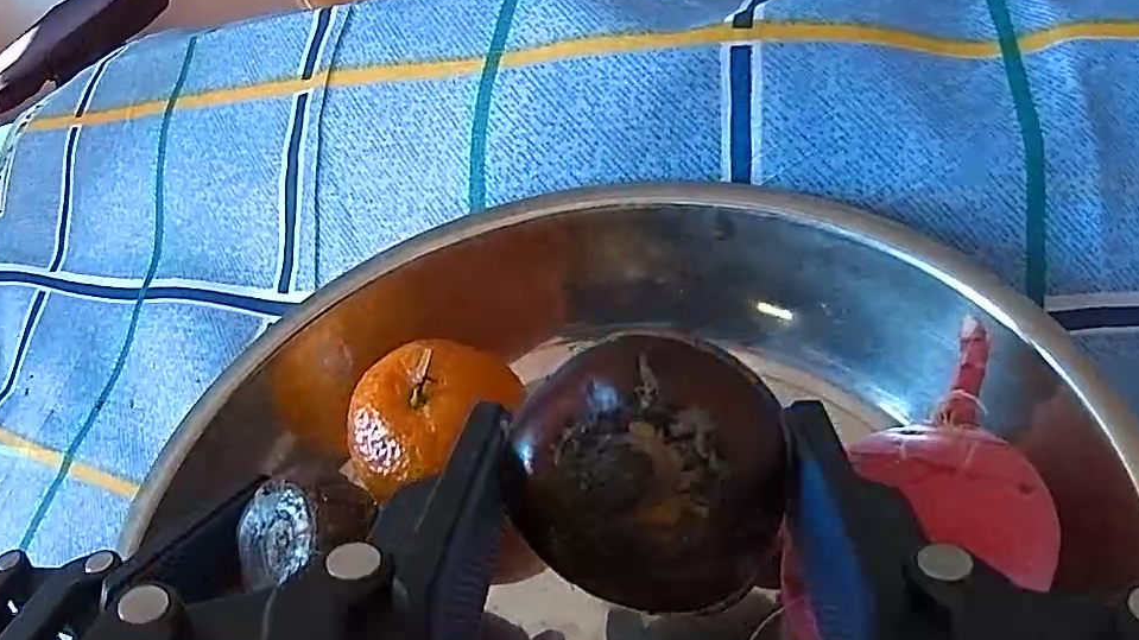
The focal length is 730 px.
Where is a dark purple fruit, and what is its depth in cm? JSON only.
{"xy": [643, 468], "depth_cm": 9.8}
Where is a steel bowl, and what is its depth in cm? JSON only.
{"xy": [847, 308], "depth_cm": 17.0}
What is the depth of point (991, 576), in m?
0.070
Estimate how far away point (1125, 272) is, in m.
0.163
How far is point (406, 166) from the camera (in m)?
0.223
